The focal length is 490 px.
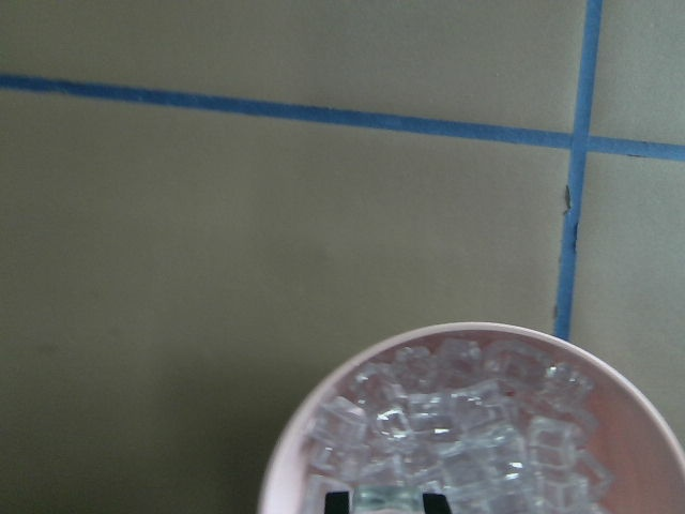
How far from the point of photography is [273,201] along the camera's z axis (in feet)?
1.079

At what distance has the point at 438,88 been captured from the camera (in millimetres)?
325

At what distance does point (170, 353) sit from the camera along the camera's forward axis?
0.330m

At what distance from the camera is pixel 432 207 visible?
32.5 cm

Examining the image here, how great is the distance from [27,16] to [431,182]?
0.297 metres

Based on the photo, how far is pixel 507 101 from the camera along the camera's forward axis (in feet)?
1.062

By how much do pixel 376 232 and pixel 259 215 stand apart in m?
0.078

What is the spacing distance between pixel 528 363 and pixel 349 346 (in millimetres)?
115

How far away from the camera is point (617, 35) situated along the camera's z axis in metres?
0.322

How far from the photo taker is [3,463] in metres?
0.333

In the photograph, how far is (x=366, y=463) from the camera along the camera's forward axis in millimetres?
278

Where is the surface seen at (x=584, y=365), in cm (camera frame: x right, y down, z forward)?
(11.2, 5.1, 23.0)

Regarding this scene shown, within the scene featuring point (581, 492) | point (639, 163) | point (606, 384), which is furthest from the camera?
point (639, 163)

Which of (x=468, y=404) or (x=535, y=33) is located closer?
(x=468, y=404)

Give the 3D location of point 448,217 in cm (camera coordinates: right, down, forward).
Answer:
(6.9, -2.5, 32.5)

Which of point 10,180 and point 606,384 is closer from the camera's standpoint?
point 606,384

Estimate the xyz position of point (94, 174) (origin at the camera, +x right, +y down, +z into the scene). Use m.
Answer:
(-0.168, -0.055, 0.333)

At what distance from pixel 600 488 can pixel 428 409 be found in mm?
106

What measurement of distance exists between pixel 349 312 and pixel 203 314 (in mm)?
97

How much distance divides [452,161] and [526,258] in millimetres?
80

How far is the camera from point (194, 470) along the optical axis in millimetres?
328

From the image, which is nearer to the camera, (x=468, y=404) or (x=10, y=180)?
(x=468, y=404)

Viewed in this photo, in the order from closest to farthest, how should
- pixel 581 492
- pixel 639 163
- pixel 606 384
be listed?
pixel 606 384
pixel 581 492
pixel 639 163
